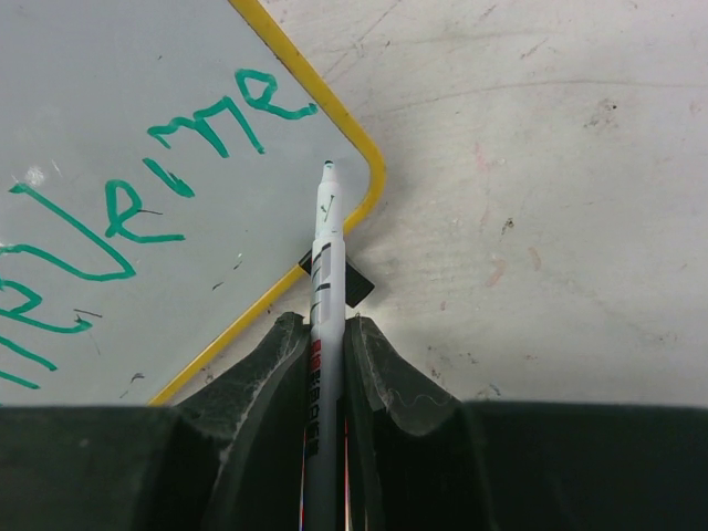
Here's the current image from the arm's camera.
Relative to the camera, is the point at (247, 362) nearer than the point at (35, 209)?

Yes.

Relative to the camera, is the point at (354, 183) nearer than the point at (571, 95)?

Yes.

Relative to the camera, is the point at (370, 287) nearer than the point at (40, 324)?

No.

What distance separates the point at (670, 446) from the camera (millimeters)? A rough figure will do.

32mm or so.

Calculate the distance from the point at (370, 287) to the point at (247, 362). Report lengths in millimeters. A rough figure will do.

Estimated: 102mm.

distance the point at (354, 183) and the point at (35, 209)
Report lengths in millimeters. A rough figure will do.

96mm

